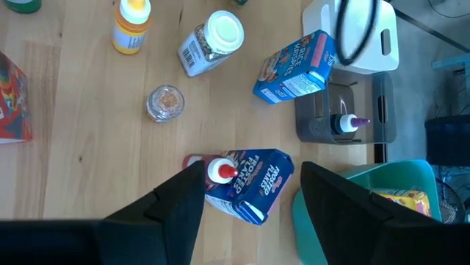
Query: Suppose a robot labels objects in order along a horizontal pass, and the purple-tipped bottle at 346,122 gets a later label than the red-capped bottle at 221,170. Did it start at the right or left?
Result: left
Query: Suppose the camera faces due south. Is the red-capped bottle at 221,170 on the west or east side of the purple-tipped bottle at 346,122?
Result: east
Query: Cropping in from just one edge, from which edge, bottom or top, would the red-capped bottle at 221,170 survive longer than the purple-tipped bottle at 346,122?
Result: top
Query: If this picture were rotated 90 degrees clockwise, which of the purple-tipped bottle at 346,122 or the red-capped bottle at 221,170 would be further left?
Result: the red-capped bottle
